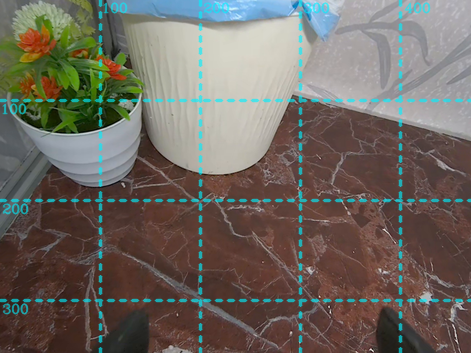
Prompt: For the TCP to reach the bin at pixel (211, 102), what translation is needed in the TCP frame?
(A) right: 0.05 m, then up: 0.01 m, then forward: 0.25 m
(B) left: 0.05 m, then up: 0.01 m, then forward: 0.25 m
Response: (B)

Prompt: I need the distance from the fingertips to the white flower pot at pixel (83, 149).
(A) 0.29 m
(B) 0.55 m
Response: (A)

